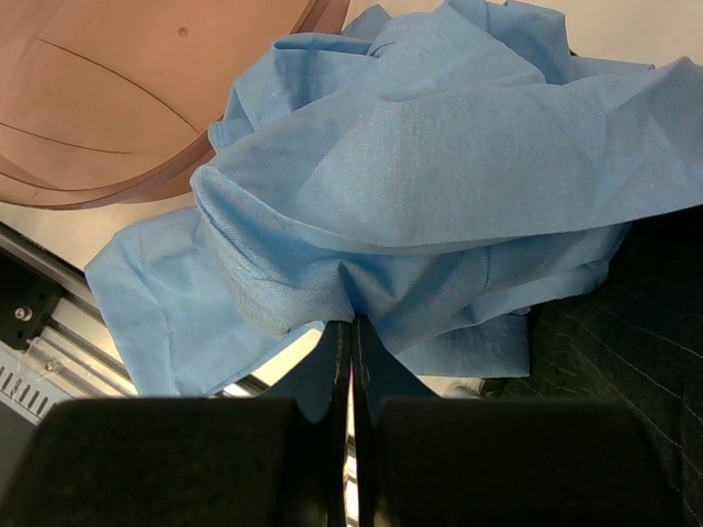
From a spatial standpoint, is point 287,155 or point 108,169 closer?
point 287,155

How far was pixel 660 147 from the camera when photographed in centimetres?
15.8

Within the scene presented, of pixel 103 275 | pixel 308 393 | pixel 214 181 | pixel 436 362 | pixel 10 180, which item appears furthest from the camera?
pixel 103 275

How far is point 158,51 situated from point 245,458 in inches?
19.27

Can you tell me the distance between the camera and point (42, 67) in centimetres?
43.4

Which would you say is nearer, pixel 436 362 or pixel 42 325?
pixel 436 362

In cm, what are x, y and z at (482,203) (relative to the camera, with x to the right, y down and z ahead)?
(4.3, -2.2, 14.4)

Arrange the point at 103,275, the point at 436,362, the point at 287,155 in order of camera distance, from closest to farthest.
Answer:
the point at 287,155 → the point at 436,362 → the point at 103,275

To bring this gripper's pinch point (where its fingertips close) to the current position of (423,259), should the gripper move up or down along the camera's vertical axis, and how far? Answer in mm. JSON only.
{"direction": "up", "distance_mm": 22}

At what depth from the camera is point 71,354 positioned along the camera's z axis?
15.63 inches

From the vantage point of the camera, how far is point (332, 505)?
6.8cm

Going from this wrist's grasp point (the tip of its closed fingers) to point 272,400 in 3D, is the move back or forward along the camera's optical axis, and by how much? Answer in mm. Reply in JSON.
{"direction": "back", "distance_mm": 113}

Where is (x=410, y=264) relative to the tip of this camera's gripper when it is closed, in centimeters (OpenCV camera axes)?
(2.1, -2.1, 0.0)

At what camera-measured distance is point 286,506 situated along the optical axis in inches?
1.46

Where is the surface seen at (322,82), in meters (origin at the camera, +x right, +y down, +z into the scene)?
(-0.019, -0.105, 0.242)

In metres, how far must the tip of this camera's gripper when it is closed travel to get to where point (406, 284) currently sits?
0.024

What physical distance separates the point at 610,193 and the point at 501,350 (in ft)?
0.550

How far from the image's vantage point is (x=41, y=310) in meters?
0.397

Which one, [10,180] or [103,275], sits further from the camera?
[103,275]

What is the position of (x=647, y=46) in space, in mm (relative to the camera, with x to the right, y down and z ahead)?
(248, -189, 362)

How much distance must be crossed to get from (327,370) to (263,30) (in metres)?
0.410

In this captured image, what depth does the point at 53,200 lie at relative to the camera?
30.6cm

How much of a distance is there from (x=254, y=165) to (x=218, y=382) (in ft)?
0.881

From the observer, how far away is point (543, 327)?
0.275 metres

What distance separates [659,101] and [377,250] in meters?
0.124

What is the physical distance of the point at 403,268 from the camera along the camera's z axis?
0.489 feet
